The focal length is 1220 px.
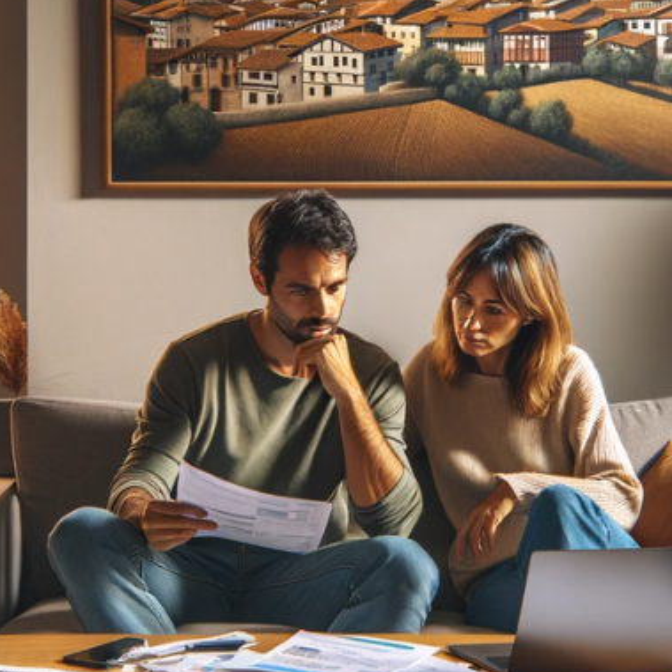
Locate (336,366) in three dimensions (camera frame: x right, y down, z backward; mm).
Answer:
(0, 53, -2144)

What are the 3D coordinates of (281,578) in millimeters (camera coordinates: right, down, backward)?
(-95, 420, -2127)

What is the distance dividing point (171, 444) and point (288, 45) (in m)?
1.08

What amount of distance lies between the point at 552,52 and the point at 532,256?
0.72 metres

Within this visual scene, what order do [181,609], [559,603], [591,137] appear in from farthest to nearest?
[591,137] → [181,609] → [559,603]

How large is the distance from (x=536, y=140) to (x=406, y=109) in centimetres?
31

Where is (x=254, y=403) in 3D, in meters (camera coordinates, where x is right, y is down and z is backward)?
(-0.15, 0.12, -2.21)

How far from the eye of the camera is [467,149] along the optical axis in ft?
9.13

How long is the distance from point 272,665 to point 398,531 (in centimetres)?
75

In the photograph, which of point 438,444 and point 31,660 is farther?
point 438,444

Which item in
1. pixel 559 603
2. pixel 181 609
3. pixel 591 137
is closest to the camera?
pixel 559 603

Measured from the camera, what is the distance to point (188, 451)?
2.21 m

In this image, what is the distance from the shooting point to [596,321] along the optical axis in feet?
9.20

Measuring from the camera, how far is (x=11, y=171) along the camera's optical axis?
3290mm

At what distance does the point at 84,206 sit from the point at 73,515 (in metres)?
0.99

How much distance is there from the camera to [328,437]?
2204 millimetres

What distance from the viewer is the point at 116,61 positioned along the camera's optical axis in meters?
2.78

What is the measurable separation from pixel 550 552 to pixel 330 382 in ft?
2.78

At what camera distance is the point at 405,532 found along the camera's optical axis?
7.04 feet

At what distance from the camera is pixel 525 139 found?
2.78 metres

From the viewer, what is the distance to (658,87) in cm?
276

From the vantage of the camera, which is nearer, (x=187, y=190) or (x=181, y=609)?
(x=181, y=609)

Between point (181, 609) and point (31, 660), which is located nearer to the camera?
point (31, 660)
